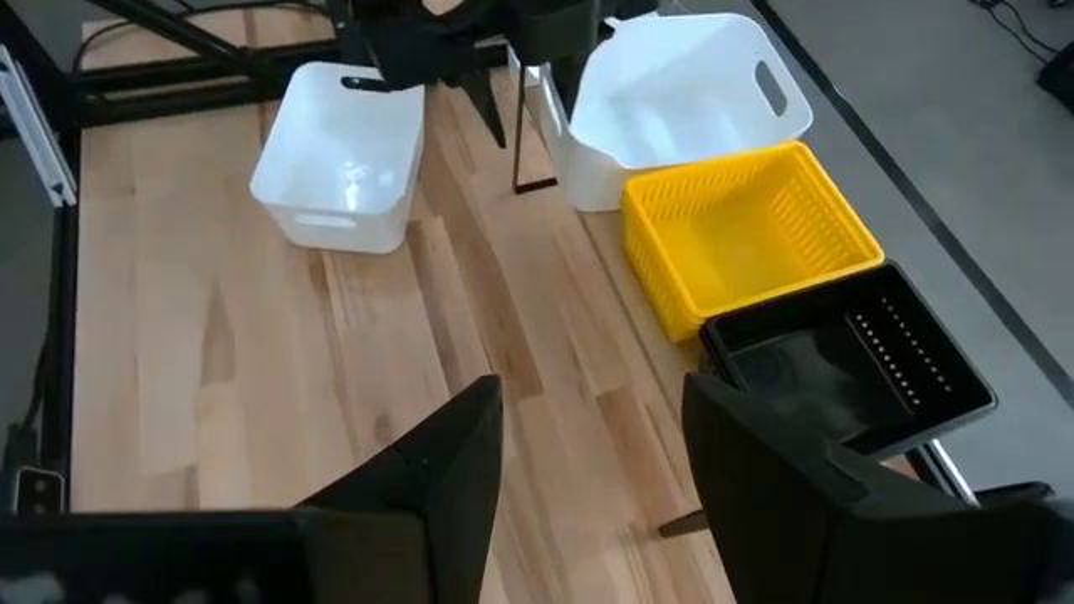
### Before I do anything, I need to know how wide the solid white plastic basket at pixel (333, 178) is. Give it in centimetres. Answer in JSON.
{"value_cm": 14.9}

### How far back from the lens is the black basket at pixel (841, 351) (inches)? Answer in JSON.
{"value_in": 15.4}

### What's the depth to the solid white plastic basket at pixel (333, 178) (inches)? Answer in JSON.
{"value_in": 24.1}

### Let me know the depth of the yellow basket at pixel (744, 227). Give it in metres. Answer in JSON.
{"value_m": 0.439}

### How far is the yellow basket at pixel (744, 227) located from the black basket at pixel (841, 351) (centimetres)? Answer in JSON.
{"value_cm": 12.0}

